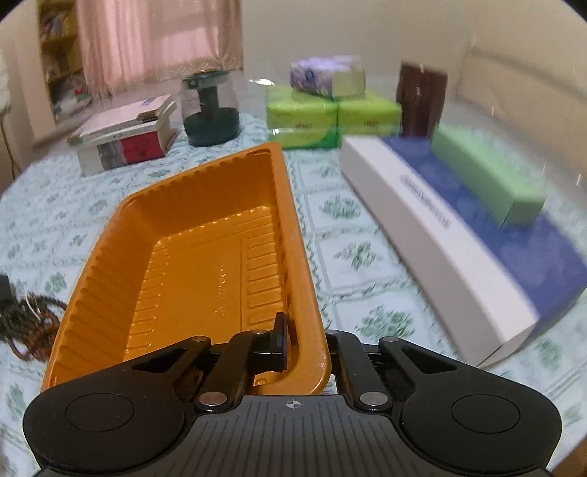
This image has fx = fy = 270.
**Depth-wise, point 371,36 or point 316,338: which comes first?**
Point 316,338.

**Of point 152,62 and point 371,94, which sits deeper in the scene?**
Point 152,62.

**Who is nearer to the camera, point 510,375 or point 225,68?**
Point 510,375.

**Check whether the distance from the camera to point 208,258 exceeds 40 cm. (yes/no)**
No.

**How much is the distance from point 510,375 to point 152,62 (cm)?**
Approximately 232.7 cm.

